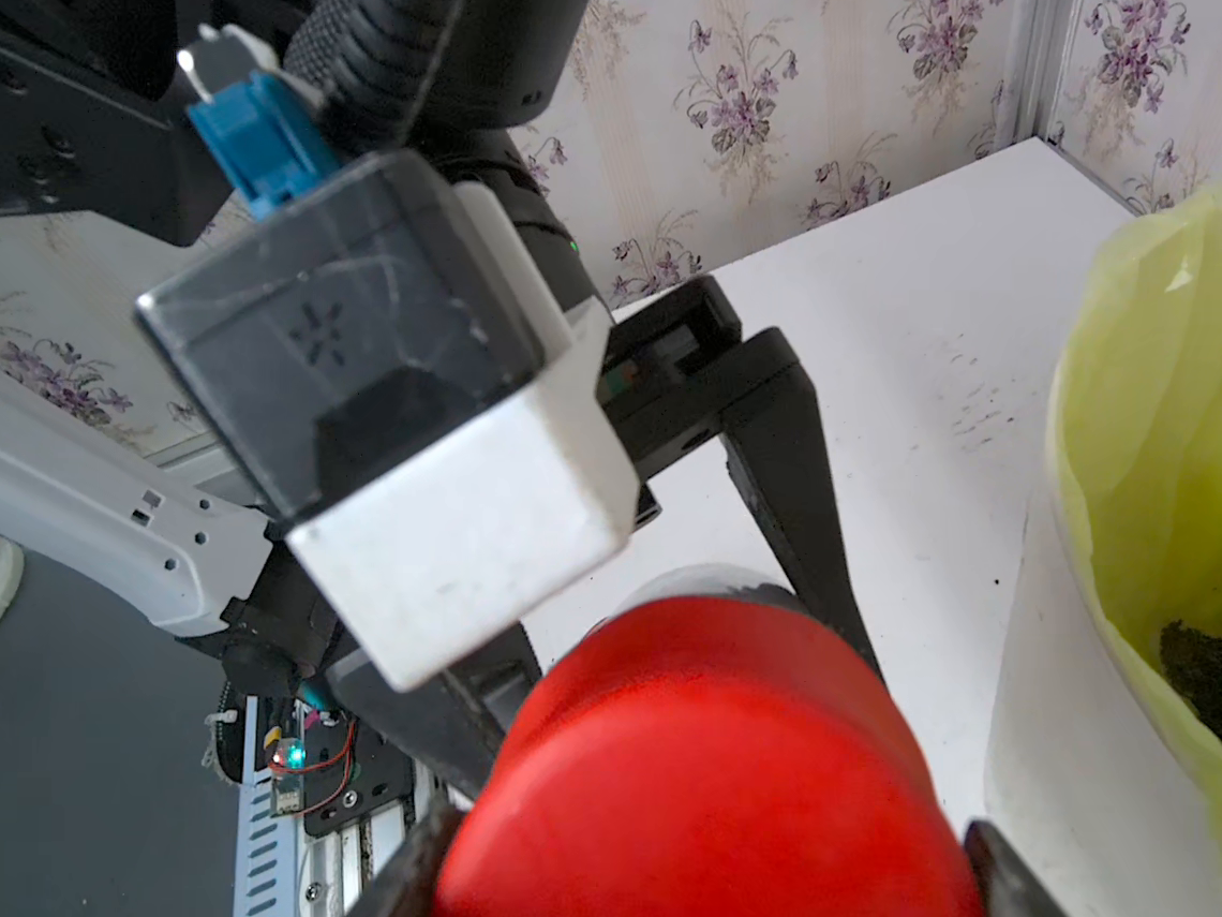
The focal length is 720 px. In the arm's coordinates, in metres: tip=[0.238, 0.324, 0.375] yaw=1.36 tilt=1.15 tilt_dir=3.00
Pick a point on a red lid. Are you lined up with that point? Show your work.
Red lid: pixel (706, 916)
Where the gripper would land if lowered straight down: (715, 861)
Error right in the picture: about 0.001 m
Error up in the picture: about -0.009 m
Picture right, in the arm's axes = (cos(yaw), sin(yaw)) = (cos(1.36), sin(1.36)) = (0.209, 0.978)
Picture up, in the arm's axes = (-sin(yaw), cos(yaw)) = (-0.978, 0.209)
Move = error right * picture right + error up * picture up = 0.001 * (0.209, 0.978) + (-0.009) * (-0.978, 0.209) = (0.009, -0.001) m
New position = tip + move = (0.238, 0.324) + (0.009, -0.001) = (0.247, 0.323) m
Length of the move = sqrt(0.009^2 + (-0.001)^2) = 0.009 m
Lined up (within 0.02 m)? 0.009 < 0.02, so yes
